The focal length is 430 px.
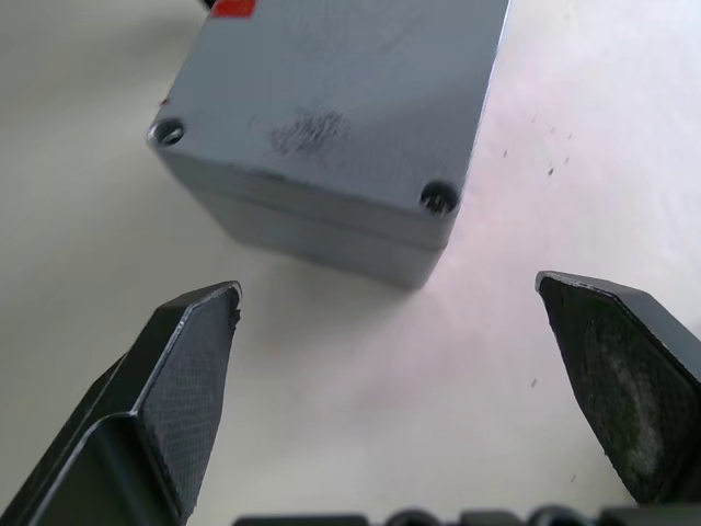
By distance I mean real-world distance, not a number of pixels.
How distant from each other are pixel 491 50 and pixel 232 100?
60mm

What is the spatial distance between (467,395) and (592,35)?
0.15 meters

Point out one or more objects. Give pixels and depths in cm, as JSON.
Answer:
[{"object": "lid", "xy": [329, 103], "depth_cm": 9.5}]

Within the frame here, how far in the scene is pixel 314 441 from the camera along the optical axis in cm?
12.2

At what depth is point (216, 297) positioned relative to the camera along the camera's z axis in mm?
91

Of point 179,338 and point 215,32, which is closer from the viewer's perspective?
point 179,338

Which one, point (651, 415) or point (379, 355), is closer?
point (651, 415)

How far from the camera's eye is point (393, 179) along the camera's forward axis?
3.50 inches

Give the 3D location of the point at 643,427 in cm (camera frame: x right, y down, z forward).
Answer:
(4.7, 2.7, 6.7)

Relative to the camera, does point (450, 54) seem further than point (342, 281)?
No

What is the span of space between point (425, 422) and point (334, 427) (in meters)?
0.03

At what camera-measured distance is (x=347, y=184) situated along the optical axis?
0.291 feet

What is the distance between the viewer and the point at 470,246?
0.463ft

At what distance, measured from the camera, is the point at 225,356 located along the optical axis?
0.307ft

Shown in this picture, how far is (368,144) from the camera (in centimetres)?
9.1

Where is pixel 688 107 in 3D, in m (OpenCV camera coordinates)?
(0.124, -0.056, 0.153)

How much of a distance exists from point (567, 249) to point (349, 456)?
9.4 cm

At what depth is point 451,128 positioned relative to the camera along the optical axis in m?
0.09
